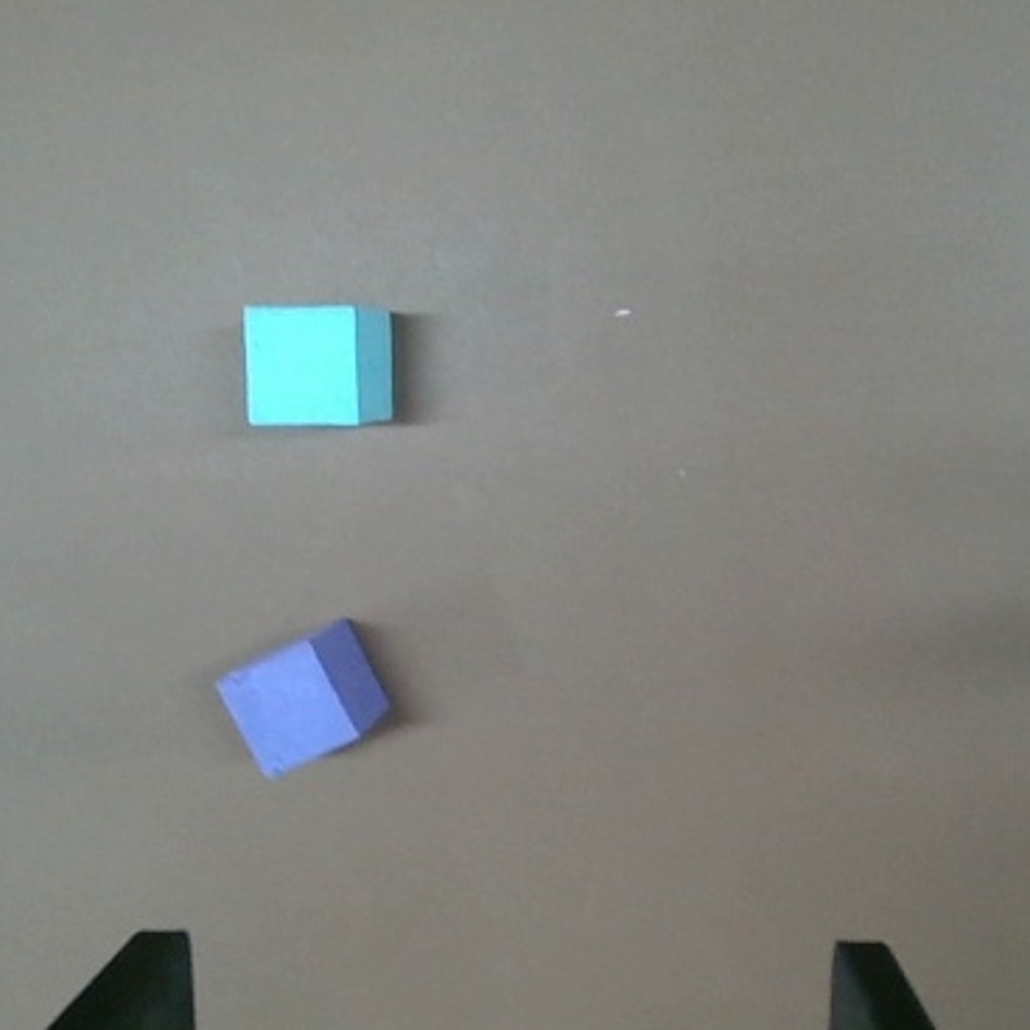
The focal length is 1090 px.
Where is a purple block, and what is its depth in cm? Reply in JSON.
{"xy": [303, 701], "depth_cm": 58.5}
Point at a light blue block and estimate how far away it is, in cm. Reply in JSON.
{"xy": [314, 362], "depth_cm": 54.3}
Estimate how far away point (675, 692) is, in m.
0.616
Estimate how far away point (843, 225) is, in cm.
55.7
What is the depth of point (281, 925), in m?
0.679
